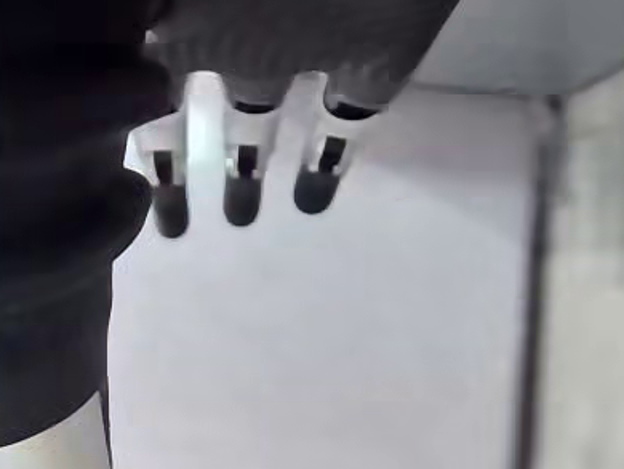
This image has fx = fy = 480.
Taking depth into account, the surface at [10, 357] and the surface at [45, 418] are 1.4 centimetres apart.
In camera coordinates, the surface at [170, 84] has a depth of 7.7 centimetres.
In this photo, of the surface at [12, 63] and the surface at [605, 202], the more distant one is the surface at [605, 202].
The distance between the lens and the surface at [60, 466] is 7.4 centimetres.
